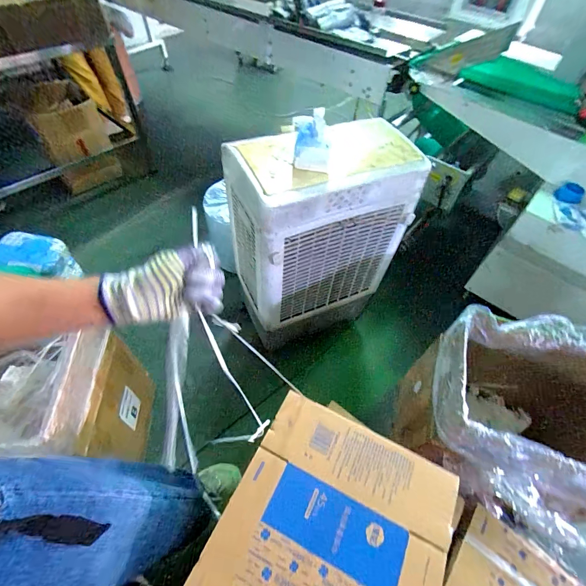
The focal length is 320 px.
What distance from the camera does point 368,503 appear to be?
0.618 metres

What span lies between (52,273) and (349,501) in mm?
1879

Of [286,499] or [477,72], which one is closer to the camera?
[286,499]

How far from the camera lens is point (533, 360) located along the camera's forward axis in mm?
1175

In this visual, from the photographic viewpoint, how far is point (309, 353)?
4.709 feet

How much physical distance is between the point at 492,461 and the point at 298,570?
54.9 centimetres

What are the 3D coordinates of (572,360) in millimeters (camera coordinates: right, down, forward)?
(971, 234, 1093)

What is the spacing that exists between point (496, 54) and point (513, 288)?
1.061 meters

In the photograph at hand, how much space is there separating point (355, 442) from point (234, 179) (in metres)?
0.803

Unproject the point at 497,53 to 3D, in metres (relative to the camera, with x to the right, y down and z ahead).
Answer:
(0.906, -1.056, 1.417)

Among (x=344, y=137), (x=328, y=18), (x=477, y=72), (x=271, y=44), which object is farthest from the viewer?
(x=271, y=44)

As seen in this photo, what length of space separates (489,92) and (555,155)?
427mm

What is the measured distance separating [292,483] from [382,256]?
0.880 m

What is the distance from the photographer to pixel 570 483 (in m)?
0.750

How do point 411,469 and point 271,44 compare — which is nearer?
point 411,469

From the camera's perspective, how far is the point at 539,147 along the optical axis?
1.518 meters

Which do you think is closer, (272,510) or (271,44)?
(272,510)

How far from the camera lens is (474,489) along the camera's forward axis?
0.790 m

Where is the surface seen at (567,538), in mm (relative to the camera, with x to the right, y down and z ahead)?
(606, 543, 692)

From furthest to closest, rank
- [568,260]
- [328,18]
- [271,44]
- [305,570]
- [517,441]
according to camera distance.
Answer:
[271,44] > [328,18] > [568,260] > [517,441] > [305,570]

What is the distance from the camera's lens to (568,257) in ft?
4.211

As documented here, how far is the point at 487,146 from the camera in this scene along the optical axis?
1719mm

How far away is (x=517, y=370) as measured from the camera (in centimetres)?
121.8
